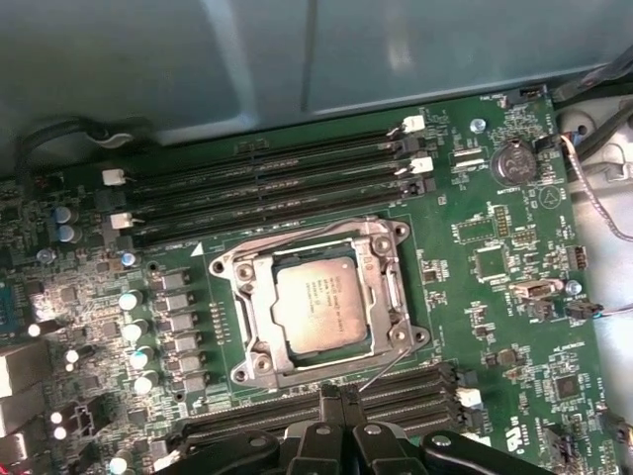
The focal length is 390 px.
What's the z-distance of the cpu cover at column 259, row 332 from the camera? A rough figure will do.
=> about 19 centimetres
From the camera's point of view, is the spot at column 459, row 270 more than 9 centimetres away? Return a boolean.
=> true
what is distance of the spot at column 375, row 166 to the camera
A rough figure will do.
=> about 20 centimetres
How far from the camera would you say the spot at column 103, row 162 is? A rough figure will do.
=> about 19 centimetres
